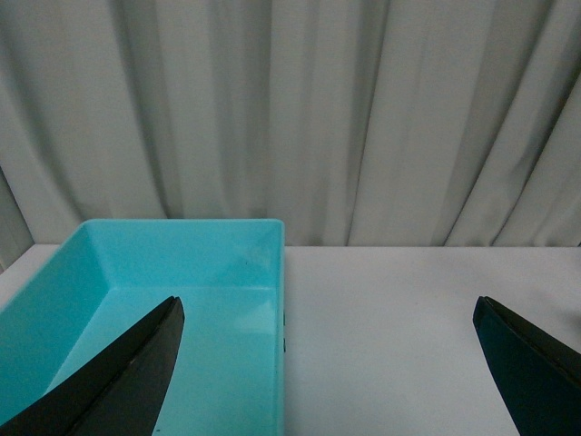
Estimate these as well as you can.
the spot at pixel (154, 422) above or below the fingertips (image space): Below.
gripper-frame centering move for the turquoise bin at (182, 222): 13.8 cm left; 14.6 cm down.
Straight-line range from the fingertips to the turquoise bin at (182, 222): 36.0 cm.
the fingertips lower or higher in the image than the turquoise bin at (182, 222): Lower.
